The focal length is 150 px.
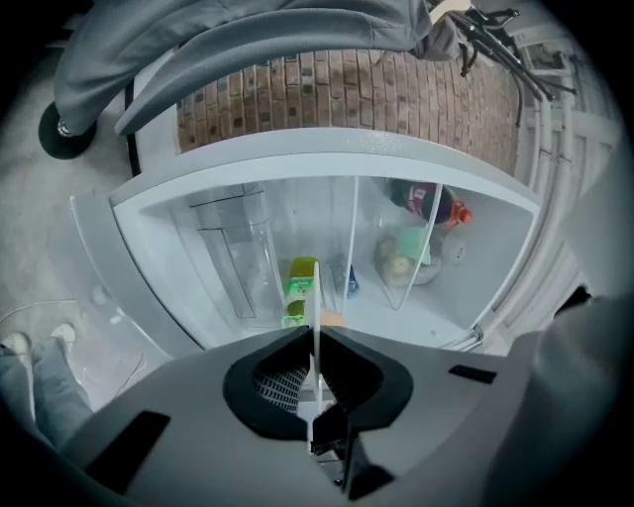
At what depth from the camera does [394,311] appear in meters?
0.45

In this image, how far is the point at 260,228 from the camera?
25.8cm

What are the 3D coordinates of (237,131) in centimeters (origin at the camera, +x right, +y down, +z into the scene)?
(-31.3, -49.7, 46.5)

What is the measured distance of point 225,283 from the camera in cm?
31.6

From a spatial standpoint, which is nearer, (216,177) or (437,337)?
(216,177)

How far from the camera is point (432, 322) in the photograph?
1.282ft

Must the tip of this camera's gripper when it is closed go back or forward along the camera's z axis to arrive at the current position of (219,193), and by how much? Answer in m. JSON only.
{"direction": "forward", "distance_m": 0.101}

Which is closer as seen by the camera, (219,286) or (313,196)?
(219,286)

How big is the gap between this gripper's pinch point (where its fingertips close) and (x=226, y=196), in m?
0.24

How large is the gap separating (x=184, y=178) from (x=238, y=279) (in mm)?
247

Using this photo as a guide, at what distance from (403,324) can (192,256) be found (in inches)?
22.79

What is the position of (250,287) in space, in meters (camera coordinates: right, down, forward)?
(-0.148, 0.078, 0.323)

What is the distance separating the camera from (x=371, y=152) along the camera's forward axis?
10.6 cm

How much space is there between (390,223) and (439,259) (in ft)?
0.79

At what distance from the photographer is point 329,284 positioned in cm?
56.5

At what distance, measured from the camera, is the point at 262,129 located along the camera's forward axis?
474mm

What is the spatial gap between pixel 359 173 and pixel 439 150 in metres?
0.09

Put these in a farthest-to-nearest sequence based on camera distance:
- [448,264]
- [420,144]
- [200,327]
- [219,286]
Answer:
1. [448,264]
2. [219,286]
3. [200,327]
4. [420,144]

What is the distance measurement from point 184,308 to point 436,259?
2.353 ft

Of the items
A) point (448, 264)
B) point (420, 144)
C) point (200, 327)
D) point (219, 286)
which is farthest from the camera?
point (448, 264)

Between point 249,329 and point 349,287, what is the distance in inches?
13.62

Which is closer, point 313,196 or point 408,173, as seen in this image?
point 408,173

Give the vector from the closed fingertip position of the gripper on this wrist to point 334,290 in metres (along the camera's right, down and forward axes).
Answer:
(0.064, 0.084, 0.429)

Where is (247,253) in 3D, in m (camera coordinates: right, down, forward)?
(-0.132, -0.001, 0.279)

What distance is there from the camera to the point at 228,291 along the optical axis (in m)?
0.33

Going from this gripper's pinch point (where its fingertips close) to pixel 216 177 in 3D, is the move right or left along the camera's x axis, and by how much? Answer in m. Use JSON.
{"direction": "left", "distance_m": 0.094}

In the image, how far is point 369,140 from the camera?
0.10m
